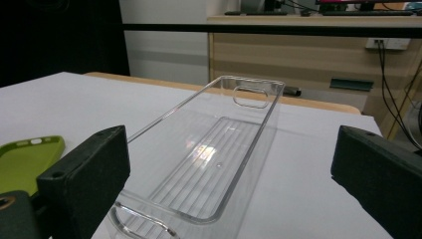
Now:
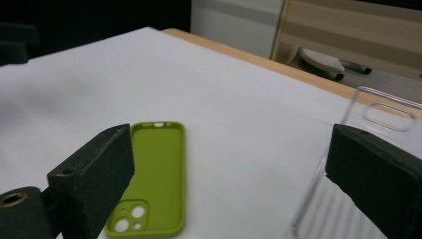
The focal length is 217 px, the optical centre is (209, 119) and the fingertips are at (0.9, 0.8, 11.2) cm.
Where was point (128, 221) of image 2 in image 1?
out of view
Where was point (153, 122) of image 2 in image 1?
[29, 139]
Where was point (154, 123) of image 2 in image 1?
[31, 140]
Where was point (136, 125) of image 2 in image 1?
[7, 145]
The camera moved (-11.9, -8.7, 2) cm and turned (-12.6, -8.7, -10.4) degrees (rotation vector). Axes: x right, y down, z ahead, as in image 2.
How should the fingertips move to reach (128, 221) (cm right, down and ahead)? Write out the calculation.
Same point in image 1: out of view, so can't triangulate
Depth by eye ~ 21.1 cm
Right of the camera = (x - centre x) * depth / focal length = (128 - 209) * 21.1 / 217 = -7.9 cm
Down from the camera = (y - centre y) * depth / focal length = (221 - 119) * 21.1 / 217 = 9.9 cm
From the fingertips = (right, down, depth) - fingertips = (-7.9, 9.9, 21.1) - (0.9, 0.8, 11.2) = (-8.8, 9.1, 9.9) cm
Between the fingers? no
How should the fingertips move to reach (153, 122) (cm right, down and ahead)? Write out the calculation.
Same point in image 1: (29, 139)
Lens distortion: small
Without the rotation = (29, 139) rotated by (12.6, 8.7, 10.4) degrees = (79, 64)
Shift in x = 79 - 153 = -74 px
Pixels from centre = 79 - 209 = -130 px
Depth = (focal length * move right - pixels from centre * move ahead) / shift = (217 * (-11.9) - (-130) * 2) / (-74) = (-2582.3 - (-260)) / (-74) = -2322.3 / (-74) = 31.4 cm
Right of the camera = (x - centre x) * depth / focal length = (153 - 209) * 31.4 / 217 = -8.1 cm
Down from the camera = (y - centre y) * depth / focal length = (122 - 119) * 31.4 / 217 = 0.4 cm
From the fingertips = (right, down, depth) - fingertips = (-8.1, 0.4, 31.4) - (0.9, 0.8, 11.2) = (-9.0, -0.4, 20.2) cm
Between the fingers? no
